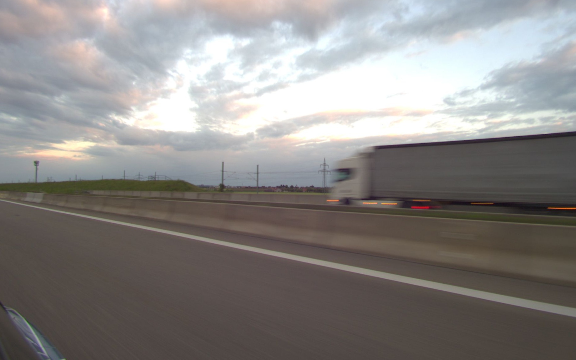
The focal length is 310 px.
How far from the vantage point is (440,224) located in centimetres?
565

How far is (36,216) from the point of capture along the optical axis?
14719 millimetres

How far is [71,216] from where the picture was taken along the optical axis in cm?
1423

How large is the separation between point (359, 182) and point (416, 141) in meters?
4.15

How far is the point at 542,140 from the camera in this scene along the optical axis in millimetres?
14022

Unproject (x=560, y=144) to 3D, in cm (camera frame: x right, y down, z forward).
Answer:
(1166, -147, 1361)

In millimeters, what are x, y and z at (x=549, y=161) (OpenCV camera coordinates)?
(11369, -793, 13819)

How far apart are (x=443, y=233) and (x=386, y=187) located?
13228 millimetres

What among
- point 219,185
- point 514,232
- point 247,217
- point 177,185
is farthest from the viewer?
point 219,185

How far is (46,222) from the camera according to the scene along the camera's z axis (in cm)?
1225

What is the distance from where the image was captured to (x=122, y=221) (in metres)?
12.2

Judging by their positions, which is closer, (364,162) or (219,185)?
(364,162)

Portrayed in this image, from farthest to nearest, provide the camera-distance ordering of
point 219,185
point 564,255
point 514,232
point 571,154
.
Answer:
point 219,185
point 571,154
point 514,232
point 564,255

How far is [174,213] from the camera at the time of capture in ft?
37.9

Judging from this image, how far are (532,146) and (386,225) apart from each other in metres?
12.3

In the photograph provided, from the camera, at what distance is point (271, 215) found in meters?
8.36

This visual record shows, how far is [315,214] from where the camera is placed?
24.5ft

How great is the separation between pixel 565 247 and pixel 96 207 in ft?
62.3

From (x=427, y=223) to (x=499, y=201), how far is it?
12.2 meters

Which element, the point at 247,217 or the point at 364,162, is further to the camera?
the point at 364,162

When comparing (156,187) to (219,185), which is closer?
(156,187)

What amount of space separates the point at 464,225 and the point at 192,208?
8.32m

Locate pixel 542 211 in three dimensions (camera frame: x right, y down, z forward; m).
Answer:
(5.04, 0.60, 6.29)
